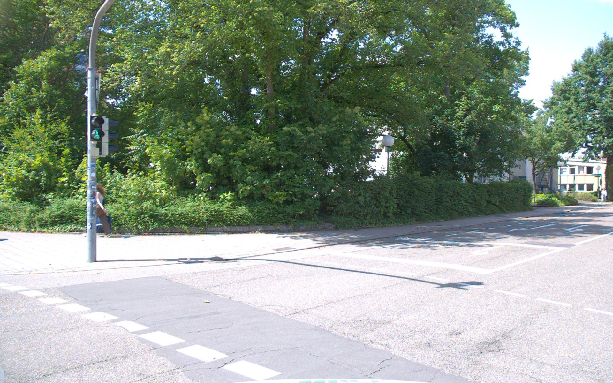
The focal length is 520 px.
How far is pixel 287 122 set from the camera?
20.4 meters

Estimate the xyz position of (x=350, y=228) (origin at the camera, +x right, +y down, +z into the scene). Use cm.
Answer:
(151, 148, 2017)

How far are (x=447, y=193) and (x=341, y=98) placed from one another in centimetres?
789

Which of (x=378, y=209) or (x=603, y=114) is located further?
(x=603, y=114)

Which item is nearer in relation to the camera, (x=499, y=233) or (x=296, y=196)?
(x=499, y=233)

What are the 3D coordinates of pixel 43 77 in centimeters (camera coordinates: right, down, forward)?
(-1079, -426, 2080)

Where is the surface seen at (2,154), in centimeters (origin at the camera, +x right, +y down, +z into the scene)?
(-1157, -119, 1932)

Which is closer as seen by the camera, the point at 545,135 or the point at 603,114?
the point at 545,135

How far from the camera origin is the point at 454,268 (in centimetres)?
1002

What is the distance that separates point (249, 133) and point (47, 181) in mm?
7127

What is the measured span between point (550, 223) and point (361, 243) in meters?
11.4

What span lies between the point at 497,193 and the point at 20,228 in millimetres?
26980

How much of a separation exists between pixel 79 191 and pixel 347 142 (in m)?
9.63

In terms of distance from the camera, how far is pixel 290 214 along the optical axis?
1904 centimetres

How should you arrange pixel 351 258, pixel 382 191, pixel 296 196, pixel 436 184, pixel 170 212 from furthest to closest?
pixel 436 184 > pixel 382 191 > pixel 296 196 > pixel 170 212 > pixel 351 258

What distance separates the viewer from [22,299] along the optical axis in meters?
7.22

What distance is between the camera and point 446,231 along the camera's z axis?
19.8 metres

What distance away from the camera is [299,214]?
20.0 m

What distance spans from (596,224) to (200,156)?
16204 millimetres

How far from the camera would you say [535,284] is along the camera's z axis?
851 centimetres

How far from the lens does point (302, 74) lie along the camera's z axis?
2022cm

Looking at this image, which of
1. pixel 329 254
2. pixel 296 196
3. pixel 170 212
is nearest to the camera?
pixel 329 254

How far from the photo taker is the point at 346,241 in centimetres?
1625
